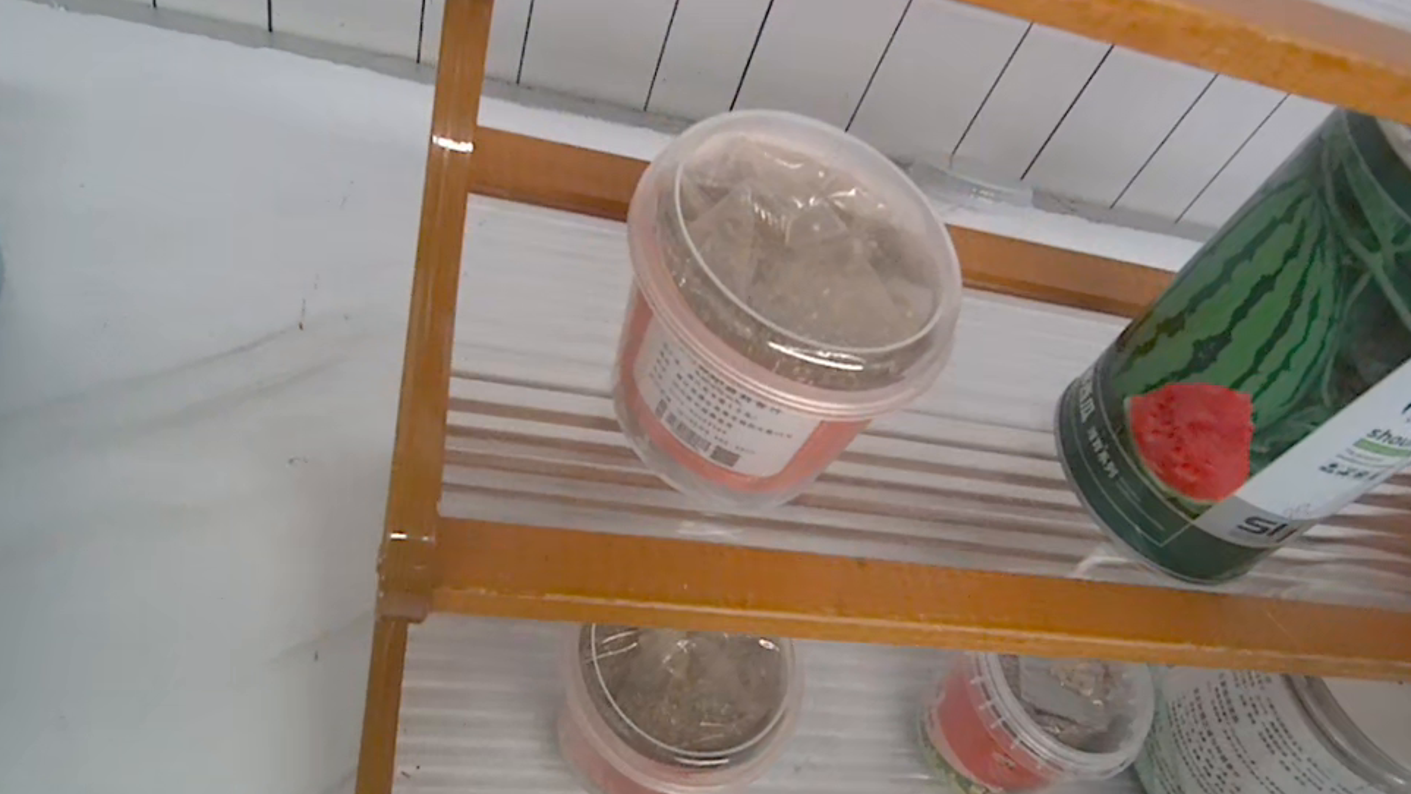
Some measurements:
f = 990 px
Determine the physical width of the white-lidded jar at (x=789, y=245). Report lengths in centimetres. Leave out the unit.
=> 7.3
